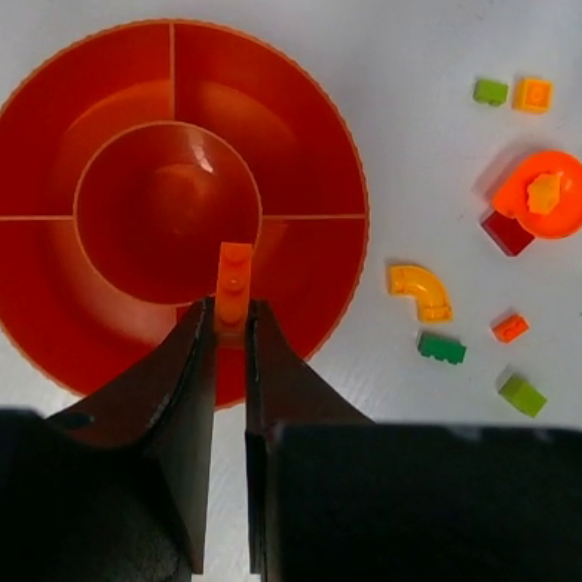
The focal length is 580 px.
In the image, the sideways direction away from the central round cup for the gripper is right.
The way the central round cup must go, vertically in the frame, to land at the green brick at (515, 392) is down.
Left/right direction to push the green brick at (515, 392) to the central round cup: left.
